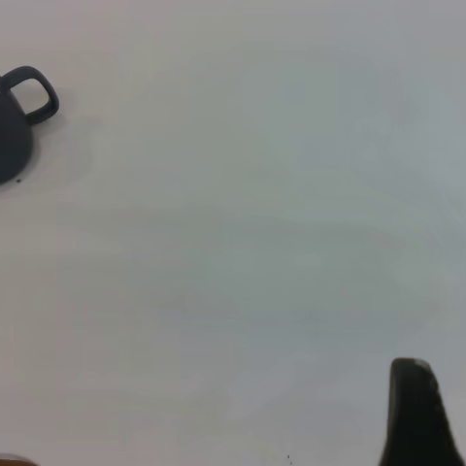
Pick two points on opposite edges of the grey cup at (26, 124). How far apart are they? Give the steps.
True size ≈ 8.8 cm
Opposite edges: (26, 66), (26, 165)
Size in pixels = 165 - 66 = 99 px
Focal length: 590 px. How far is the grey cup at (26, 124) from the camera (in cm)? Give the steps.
Depth = focal length × true size / size in pixels = 590 × 8.8 / 99 = 52.4 cm
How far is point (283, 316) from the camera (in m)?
0.492
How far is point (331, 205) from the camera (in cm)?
55.2
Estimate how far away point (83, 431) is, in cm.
43.8
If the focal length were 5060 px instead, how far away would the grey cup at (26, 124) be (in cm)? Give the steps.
Depth = focal length × true size / size in pixels = 5060 × 8.8 / 99 = 449.8 cm
